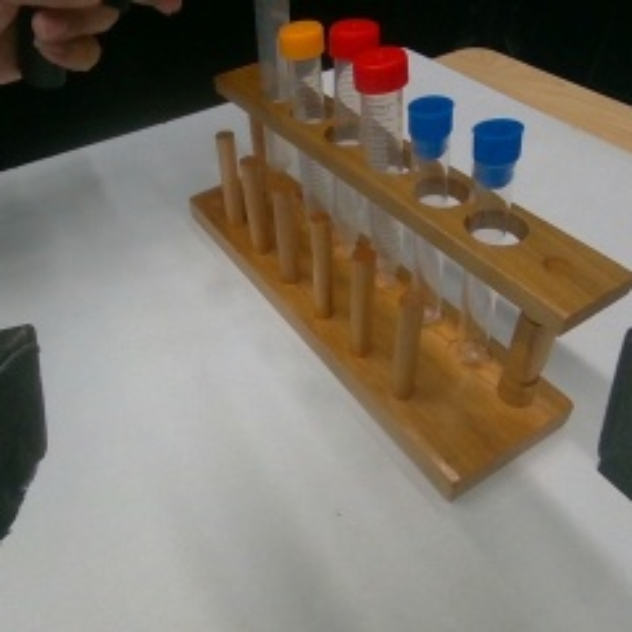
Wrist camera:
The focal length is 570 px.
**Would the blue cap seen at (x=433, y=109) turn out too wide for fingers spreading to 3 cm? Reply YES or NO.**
NO

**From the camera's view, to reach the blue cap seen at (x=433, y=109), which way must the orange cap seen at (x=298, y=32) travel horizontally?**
right

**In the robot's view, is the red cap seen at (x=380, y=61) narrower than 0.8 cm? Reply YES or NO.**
NO

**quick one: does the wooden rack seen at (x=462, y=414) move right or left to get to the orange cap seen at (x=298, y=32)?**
left

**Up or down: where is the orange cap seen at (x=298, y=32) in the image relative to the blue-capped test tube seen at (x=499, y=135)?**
up

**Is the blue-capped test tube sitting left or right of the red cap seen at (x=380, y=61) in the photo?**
right

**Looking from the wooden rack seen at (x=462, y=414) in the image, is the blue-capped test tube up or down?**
up

